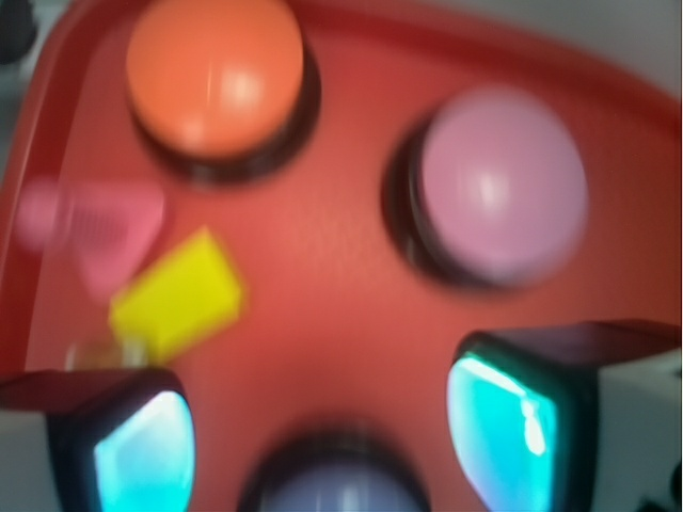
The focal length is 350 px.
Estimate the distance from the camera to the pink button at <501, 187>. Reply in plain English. Relative to the camera, the pink button at <501, 187> sits at a depth of 14 cm.
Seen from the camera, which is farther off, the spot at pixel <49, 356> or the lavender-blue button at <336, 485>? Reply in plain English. From the camera's viewpoint, the farther of the spot at pixel <49, 356> and the lavender-blue button at <336, 485> is the spot at pixel <49, 356>.
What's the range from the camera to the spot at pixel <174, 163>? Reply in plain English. The camera is separated from the spot at pixel <174, 163> by 17 cm.
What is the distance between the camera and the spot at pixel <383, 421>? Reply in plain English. The range from the camera to the spot at pixel <383, 421> is 17 cm.
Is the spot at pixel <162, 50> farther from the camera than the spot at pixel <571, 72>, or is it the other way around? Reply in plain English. Of the spot at pixel <162, 50> and the spot at pixel <571, 72>, the one sitting further away is the spot at pixel <571, 72>.
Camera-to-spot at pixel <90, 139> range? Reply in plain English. In camera coordinates, the spot at pixel <90, 139> has a depth of 17 cm.
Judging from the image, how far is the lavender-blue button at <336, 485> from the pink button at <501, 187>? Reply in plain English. The real-world distance between the lavender-blue button at <336, 485> and the pink button at <501, 187> is approximately 13 cm.
